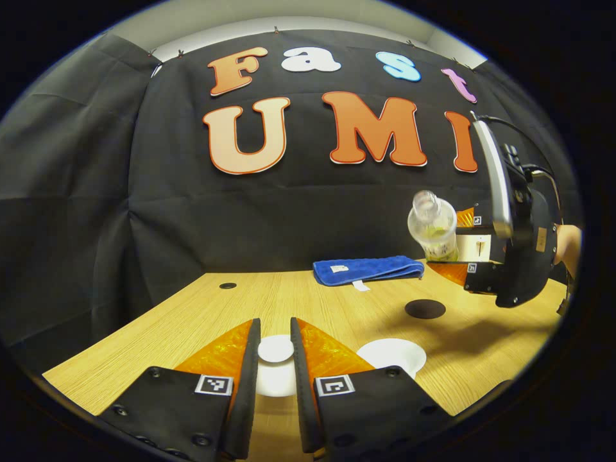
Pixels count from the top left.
Between the spot at pixel (x=196, y=177) and the single white teacup lid at (x=275, y=350), the more distant from the lens is the spot at pixel (x=196, y=177).
In this image, the depth of the spot at pixel (x=427, y=289) is roughly 47.6 cm.
The spot at pixel (x=129, y=121) has a depth from the camera of 44.0 cm.
The depth of the spot at pixel (x=432, y=156) is 59.2 cm.
The distance between the camera and the spot at pixel (x=415, y=127) comes out to 57.6 cm.
The distance between the lens and the spot at pixel (x=294, y=307) is 46.3 cm.
The distance between the camera and the spot at pixel (x=274, y=116) comes out to 58.0 cm.
